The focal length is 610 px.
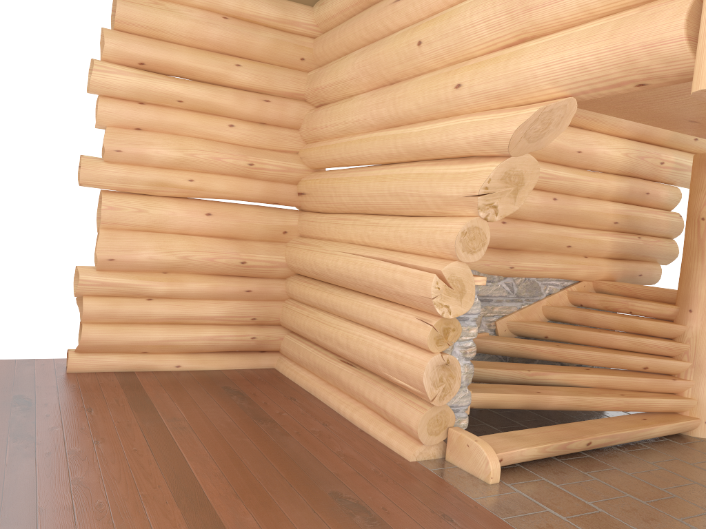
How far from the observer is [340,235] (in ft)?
21.3

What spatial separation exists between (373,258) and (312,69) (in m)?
2.96

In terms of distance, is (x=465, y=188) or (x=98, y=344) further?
(x=98, y=344)

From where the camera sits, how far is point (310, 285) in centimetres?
694

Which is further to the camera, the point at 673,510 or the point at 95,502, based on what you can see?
the point at 673,510

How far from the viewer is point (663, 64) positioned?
319 cm

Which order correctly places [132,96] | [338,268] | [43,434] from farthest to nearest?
1. [132,96]
2. [338,268]
3. [43,434]

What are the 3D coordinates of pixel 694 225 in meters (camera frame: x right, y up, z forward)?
(3.55, 0.40, 6.36)

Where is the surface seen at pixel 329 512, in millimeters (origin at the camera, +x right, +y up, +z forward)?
(-147, -1575, 3885)

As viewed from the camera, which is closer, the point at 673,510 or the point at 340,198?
the point at 673,510

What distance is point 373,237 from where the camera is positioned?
586cm

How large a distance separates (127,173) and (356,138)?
2486mm

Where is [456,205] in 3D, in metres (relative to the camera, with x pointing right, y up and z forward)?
(0.81, 0.46, 4.79)

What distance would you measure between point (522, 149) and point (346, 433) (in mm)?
2841

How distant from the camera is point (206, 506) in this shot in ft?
12.5

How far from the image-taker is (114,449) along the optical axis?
4.57 meters

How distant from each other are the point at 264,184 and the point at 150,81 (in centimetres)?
168

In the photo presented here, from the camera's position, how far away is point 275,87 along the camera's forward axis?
23.4 feet

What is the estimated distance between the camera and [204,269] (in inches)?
276

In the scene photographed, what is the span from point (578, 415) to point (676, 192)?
10.8ft

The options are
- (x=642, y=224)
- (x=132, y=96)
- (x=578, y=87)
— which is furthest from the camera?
(x=642, y=224)

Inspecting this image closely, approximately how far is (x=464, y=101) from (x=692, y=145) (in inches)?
190

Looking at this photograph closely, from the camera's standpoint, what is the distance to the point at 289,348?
24.1ft
